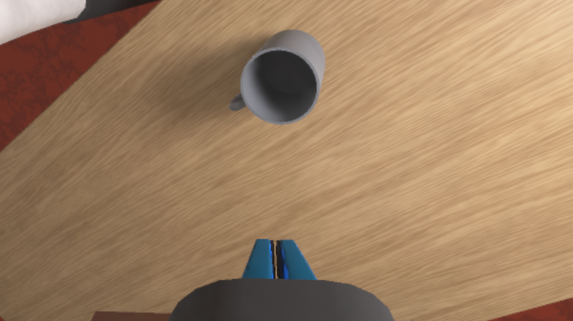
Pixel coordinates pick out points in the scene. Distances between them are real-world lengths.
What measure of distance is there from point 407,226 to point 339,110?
8.25 inches

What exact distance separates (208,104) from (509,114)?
0.389 meters

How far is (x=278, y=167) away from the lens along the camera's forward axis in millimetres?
597

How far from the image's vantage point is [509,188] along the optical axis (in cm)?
56.2

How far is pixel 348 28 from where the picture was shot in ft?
1.615

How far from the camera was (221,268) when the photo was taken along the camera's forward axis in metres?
0.712

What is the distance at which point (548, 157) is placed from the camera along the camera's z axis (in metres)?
0.535

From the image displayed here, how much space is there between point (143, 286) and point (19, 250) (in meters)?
0.273

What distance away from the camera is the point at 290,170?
0.597 m

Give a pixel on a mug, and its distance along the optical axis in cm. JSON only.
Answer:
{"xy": [282, 79], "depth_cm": 52.9}

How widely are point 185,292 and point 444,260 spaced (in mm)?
460

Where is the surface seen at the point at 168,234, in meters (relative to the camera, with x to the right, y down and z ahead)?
(-0.209, 0.132, 0.694)

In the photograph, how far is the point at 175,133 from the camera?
0.595 m

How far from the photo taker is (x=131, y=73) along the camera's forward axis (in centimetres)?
55.9

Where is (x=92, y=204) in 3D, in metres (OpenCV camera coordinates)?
(-0.348, 0.079, 0.688)
